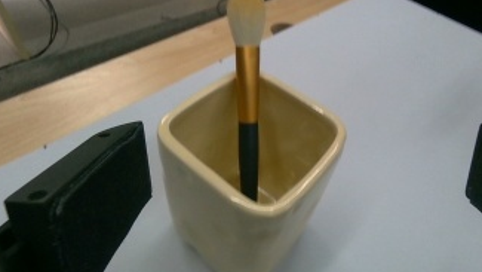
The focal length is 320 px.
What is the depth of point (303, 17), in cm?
53.2
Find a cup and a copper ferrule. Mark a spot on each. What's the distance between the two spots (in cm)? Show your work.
Cup: pixel (242, 232), depth ≈ 15.5 cm
Copper ferrule: pixel (246, 52), depth ≈ 19.0 cm
Offset across the image ≈ 9.4 cm
Depth offset = 19.0 - 15.5 = 3.5 cm
Total distance = sqrt(offset across the image^2 + depth offset^2) = sqrt(9.4^2 + 3.5^2) = 10.0 cm
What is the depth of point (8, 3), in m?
1.553
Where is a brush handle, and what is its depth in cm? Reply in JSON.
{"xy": [249, 128], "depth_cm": 20.0}
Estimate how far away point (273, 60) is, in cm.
40.5
